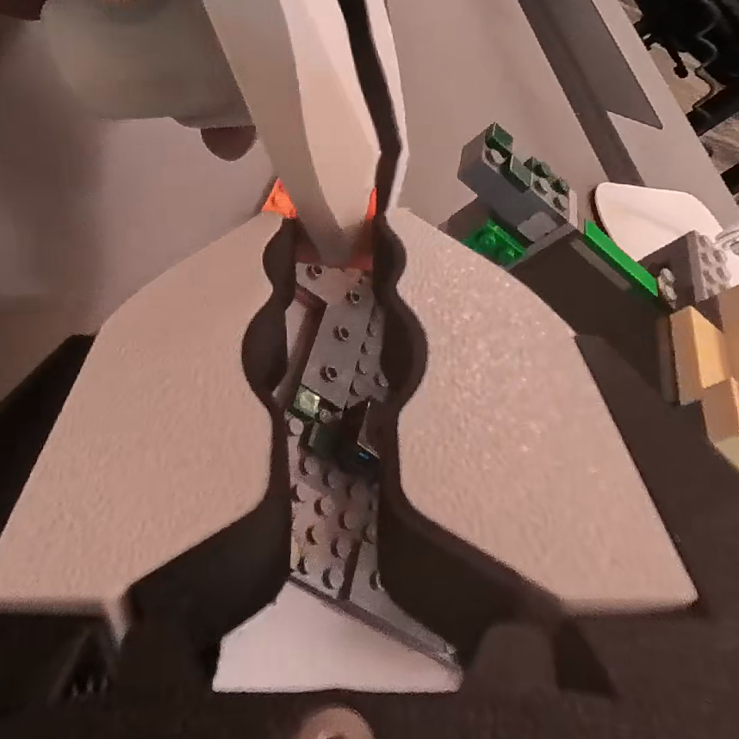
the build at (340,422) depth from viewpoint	209 millimeters
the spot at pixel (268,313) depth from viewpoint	99 millimeters
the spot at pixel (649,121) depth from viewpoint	511 millimeters
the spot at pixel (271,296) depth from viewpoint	101 millimeters
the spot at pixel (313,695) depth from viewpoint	57 millimeters
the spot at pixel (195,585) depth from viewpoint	70 millimeters
